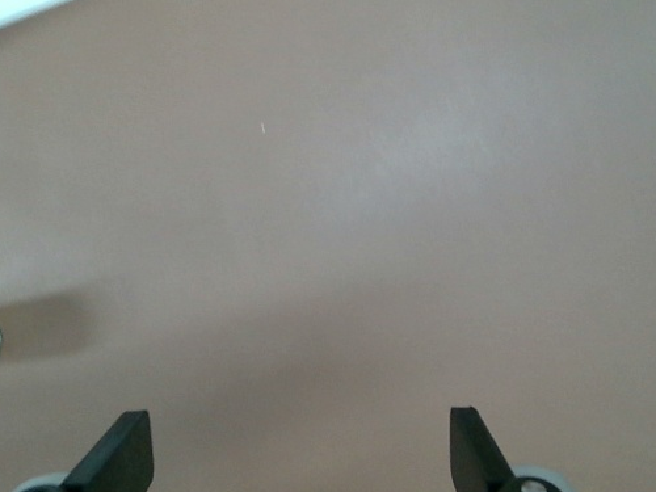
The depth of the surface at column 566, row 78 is 23.5 inches.
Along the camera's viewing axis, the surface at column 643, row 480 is 24.7 inches out.
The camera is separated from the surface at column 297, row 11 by 24.1 inches.
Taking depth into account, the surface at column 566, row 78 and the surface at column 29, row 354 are 29.8 inches apart.
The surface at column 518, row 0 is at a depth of 23.4 inches.
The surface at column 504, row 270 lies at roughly 24.3 inches from the camera.
